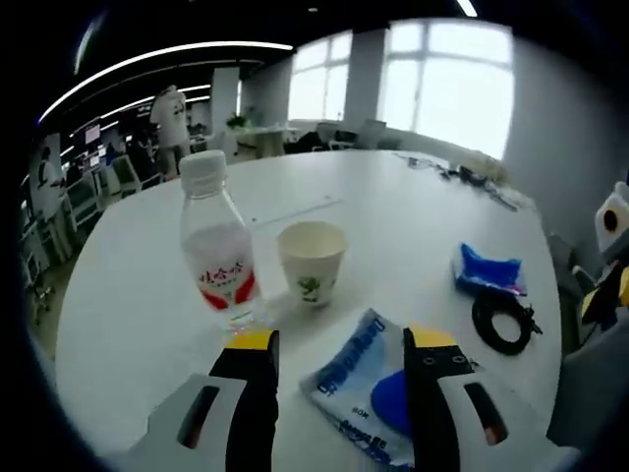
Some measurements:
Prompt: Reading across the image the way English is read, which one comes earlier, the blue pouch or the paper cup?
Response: the paper cup

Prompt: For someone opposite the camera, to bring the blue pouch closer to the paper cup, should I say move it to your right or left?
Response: right

